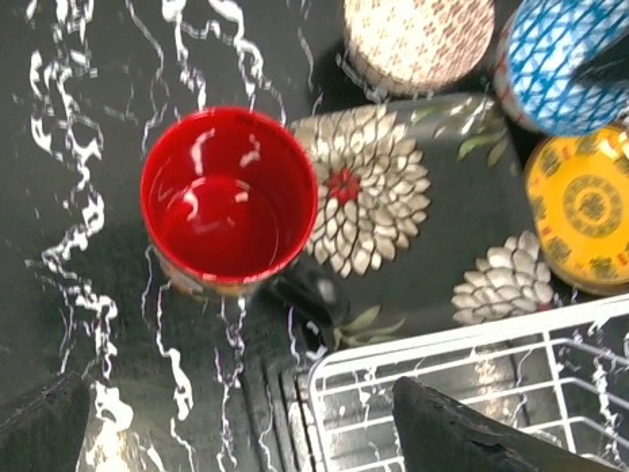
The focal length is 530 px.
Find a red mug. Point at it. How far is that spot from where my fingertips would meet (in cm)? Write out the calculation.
Where the fingertips would meet: at (242, 384), depth ≈ 14.9 cm
Red mug: at (227, 190), depth ≈ 40.1 cm
Forward = object depth - fingertip depth = 40.1 - 14.9 = 25.2 cm
Right of the fingertips ≈ -1.5 cm
Down from the fingertips ≈ -11.5 cm
Distance = √(forward² + right² + down²) = √(25.2² + (-1.5)² + (-11.5)²) = 27.7 cm
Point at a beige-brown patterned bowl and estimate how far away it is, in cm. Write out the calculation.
Location: (414, 39)
Edges: (345, 39), (490, 39)
Size in pixels = 490 - 345 = 145 px
Actual size ≈ 11.0 cm
Depth = focal length · actual size / size in pixels = 530 · 11.0 / 145 = 40.2 cm
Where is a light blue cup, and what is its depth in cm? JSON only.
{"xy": [562, 26], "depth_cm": 40.3}
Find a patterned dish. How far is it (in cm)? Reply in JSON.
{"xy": [424, 196], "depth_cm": 42.7}
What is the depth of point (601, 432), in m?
0.432
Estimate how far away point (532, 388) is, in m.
0.429
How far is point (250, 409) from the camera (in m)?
0.402
